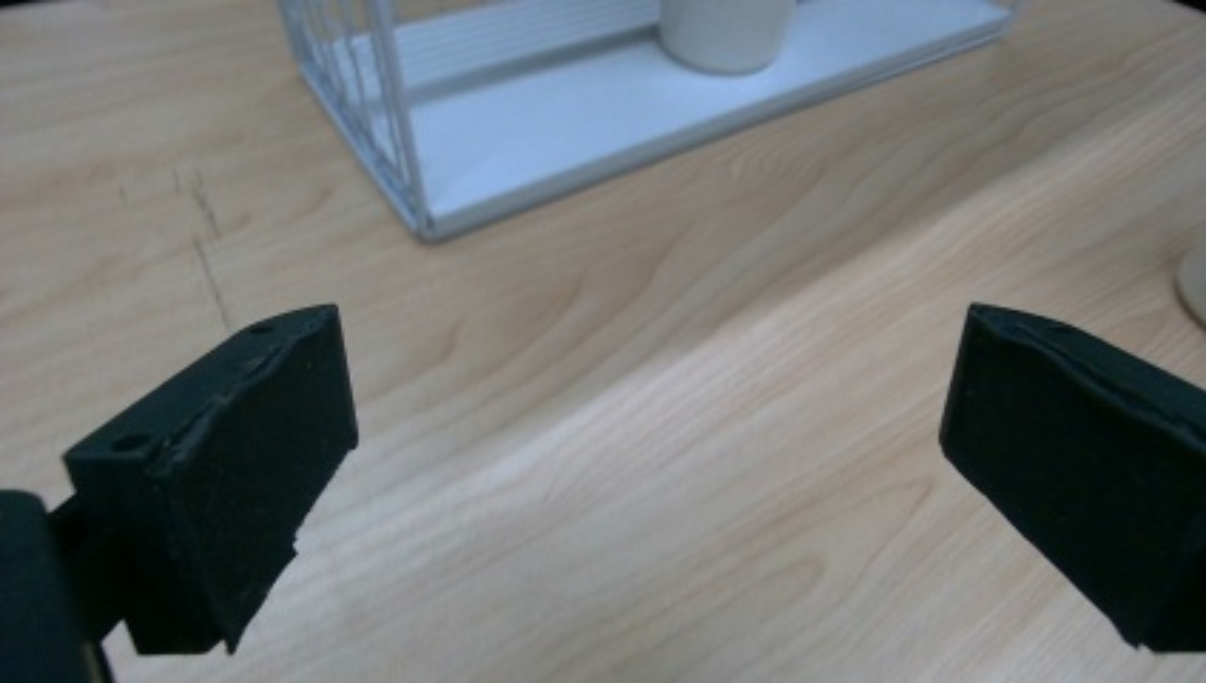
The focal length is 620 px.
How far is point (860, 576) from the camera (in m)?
0.175
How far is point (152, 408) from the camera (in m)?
0.062
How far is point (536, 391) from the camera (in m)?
0.206
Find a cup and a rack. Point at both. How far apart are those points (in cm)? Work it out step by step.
Cup: pixel (726, 32), depth ~ 29.1 cm
Rack: pixel (430, 129), depth ~ 26.9 cm
Offset in the image plane ~ 14.4 cm
Depth offset = 29.1 - 26.9 = 2.2 cm
Straight-line distance = sqrt(offset in the image plane**2 + depth offset**2) = sqrt(14.4**2 + 2.2**2) = 14.6 cm
